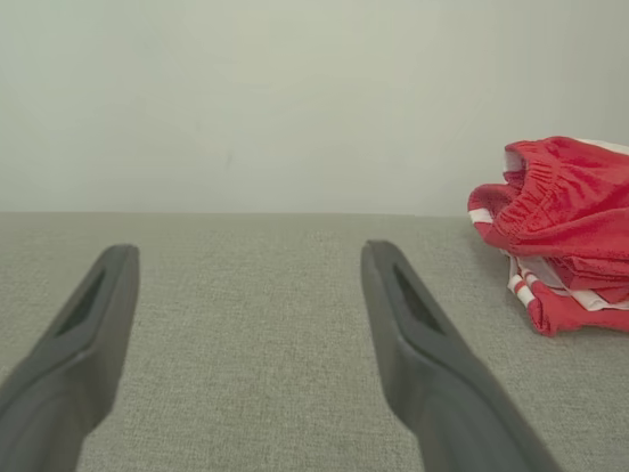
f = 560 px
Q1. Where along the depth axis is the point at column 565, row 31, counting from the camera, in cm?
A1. ~57.8 cm

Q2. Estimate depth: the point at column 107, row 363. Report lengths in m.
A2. ~0.085 m

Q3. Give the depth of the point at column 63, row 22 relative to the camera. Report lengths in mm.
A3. ~582 mm

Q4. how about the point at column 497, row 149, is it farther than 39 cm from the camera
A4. yep

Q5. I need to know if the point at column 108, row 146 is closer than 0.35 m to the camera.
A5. nope

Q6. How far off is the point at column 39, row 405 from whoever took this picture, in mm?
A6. ~70 mm

